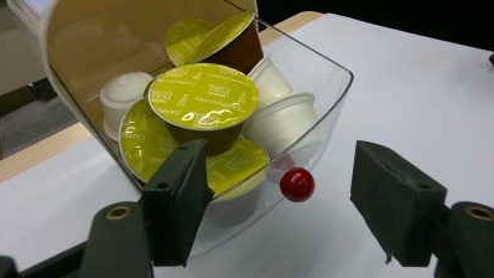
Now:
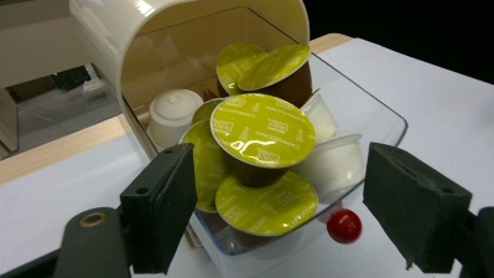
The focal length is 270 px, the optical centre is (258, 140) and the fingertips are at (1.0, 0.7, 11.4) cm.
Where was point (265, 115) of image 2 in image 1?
[206, 82]
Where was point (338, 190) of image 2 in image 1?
[291, 150]
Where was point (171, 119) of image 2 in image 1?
[122, 102]
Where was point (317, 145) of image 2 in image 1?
[265, 107]
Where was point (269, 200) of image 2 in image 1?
[218, 167]
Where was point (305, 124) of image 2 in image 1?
[248, 87]
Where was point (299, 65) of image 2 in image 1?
[241, 29]
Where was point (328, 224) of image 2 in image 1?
[281, 183]
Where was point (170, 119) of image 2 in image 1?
[120, 102]
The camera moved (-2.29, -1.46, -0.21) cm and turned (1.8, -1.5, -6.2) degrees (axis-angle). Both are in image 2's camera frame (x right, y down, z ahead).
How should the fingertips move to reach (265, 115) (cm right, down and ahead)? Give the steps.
In image 1: (206, 82)
Lens distortion: small
Without the rotation = (206, 82) rotated by (-1.8, 1.5, 6.2) degrees = (220, 86)
Shift in x = 220 − 265 = -45 px
Pixels from centre = 220 − 258 = -38 px
Depth = (focal length × move right − pixels from centre × move ahead) ÷ shift = (270 × (-2.29) − (-38) × (-0.21)) ÷ (-45) = (-618.3 − 7.98) ÷ (-45) = -626.28 ÷ (-45) = 13.9 cm
Right of the camera = (x − centre x) × depth ÷ focal length = (265 − 258) × 13.9 ÷ 270 = 0.4 cm
Down from the camera = (y − centre y) × depth ÷ focal length = (115 − 140) × 13.9 ÷ 270 = -1.3 cm
Offset = (right, down, depth) − fingertips = (0.4, -1.3, 13.9) − (1.0, 0.7, 11.4) = (-0.6, -2.0, 2.5) cm
Between the fingers? no
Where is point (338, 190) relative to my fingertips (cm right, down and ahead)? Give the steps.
In image 1: (291, 150)
Lens distortion: small
Without the rotation = (291, 150) rotated by (-1.8, 1.5, 6.2) degrees = (297, 162)
Shift in x = 297 − 338 = -41 px
Pixels from centre = 297 − 258 = 39 px
Depth = (focal length × move right − pixels from centre × move ahead) ÷ shift = (270 × (-2.29) − 39 × (-0.21)) ÷ (-41) = (-618.3 − (-8.19)) ÷ (-41) = -610.11 ÷ (-41) = 14.9 cm
Right of the camera = (x − centre x) × depth ÷ focal length = (338 − 258) × 14.9 ÷ 270 = 4.4 cm
Down from the camera = (y − centre y) × depth ÷ focal length = (190 − 140) × 14.9 ÷ 270 = 2.8 cm
Offset = (right, down, depth) − fingertips = (4.4, 2.8, 14.9) − (1.0, 0.7, 11.4) = (3.4, 2.1, 3.5) cm
Between the fingers? no
